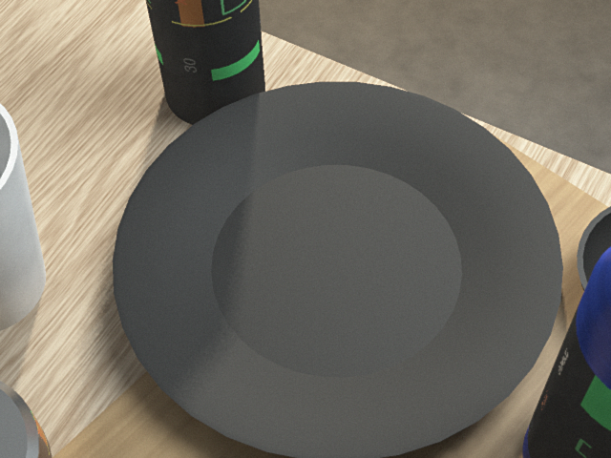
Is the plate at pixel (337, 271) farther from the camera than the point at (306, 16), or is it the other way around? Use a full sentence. Between the point at (306, 16) and the plate at pixel (337, 271), the one that lies farther from the camera is the point at (306, 16).
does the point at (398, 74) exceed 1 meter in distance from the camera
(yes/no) yes
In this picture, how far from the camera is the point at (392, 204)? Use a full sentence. Looking through the camera, the point at (392, 204) is about 0.536 meters away.
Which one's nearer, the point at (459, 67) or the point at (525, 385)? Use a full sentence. Between the point at (525, 385) and the point at (459, 67), the nearer to the camera turns out to be the point at (525, 385).
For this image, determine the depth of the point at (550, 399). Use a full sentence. The distance from the camera to the point at (550, 399) is 0.401 meters.
